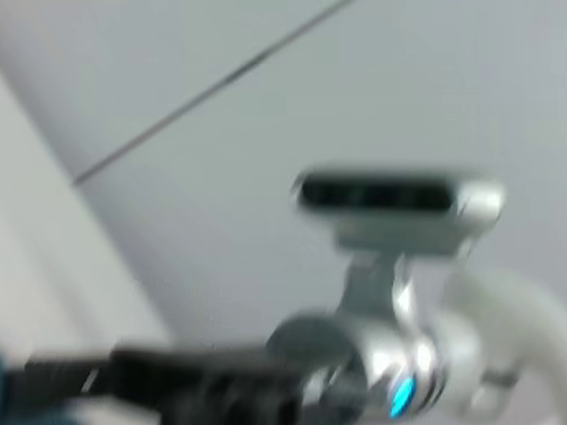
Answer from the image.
Looking at this photo, is pixel 10,337 farther from the camera than pixel 79,179?
=> no
Looking at this photo, is pixel 48,222 farther from the camera than pixel 233,227?
=> no
Would pixel 187,284 be more than 1 m from the camera in this shot?
=> no
How long would a straight line from pixel 187,284 to pixel 374,150 be, in meters? Number only.
=> 0.197
Are the camera and pixel 223,68 separated by more than 1.6 m?
=> no
